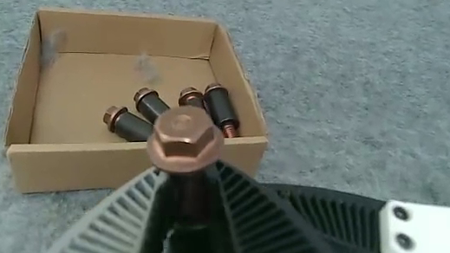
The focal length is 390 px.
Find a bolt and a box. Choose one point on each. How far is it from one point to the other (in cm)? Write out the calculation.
Bolt: pixel (186, 137), depth ~ 10.9 cm
Box: pixel (98, 165), depth ~ 24.4 cm
Gap in the image plane ~ 7.2 cm
Depth gap = 24.4 - 10.9 = 13.5 cm
Total distance = sqrt(gap in the image plane**2 + depth gap**2) = sqrt(7.2**2 + 13.5**2) = 15.3 cm
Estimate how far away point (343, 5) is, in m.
0.528
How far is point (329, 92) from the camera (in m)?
0.393
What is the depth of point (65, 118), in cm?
31.5
